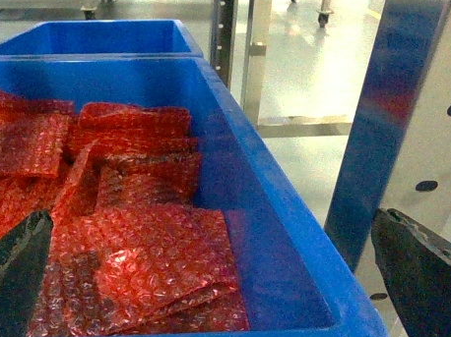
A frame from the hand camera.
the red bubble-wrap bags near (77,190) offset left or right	3.9 inches to the left.
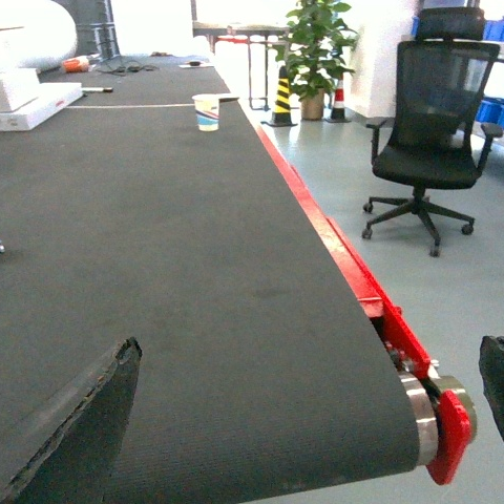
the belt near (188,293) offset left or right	4.3 inches to the left.
